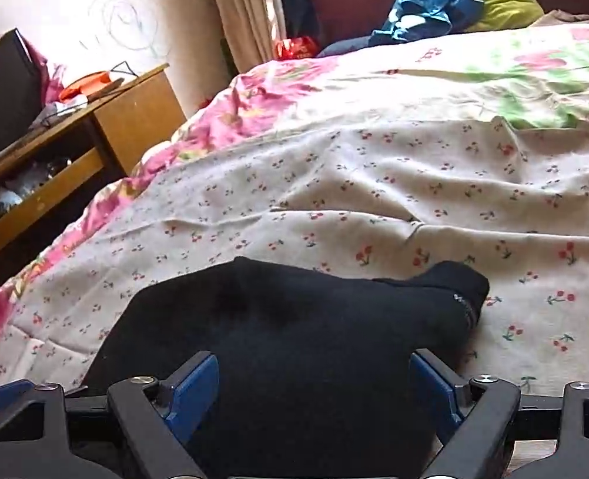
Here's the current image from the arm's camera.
Weighing the surface at (62, 337) against the cherry-print sheet located at (578, 258) for camera distance, the nearer is the cherry-print sheet located at (578, 258).
In this image, the depth of the surface at (143, 176) is roughly 0.742m.
Of the surface at (584, 146) and the surface at (109, 270), the lower depth value goes to the surface at (584, 146).
The z-distance from the camera to the surface at (488, 255) is 0.290m.
Along the camera's viewing axis, the surface at (53, 157) is 1.211m out.
